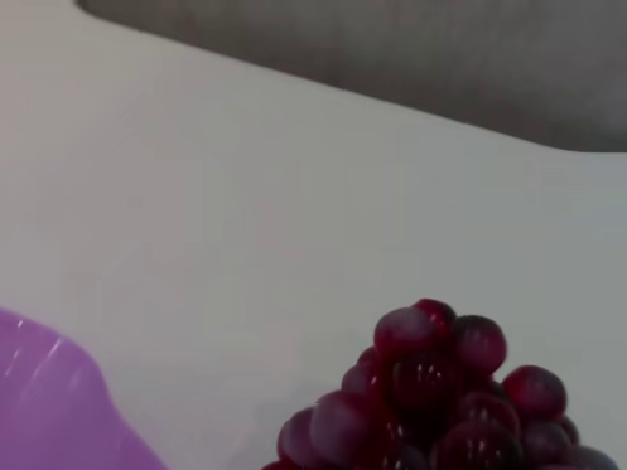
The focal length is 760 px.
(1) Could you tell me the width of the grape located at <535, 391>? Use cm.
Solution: I'd say 1.5 cm.
